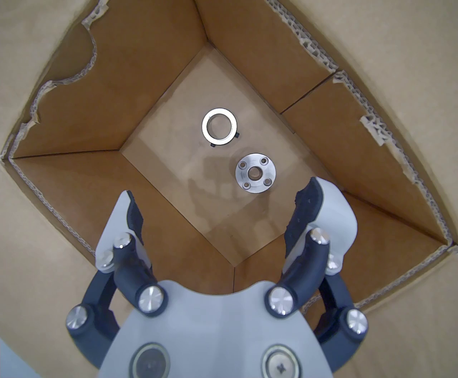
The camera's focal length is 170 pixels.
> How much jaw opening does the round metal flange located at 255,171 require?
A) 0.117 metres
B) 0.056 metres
B) 0.056 metres
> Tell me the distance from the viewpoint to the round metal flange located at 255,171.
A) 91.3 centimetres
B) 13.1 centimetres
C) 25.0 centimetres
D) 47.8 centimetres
C) 25.0 centimetres
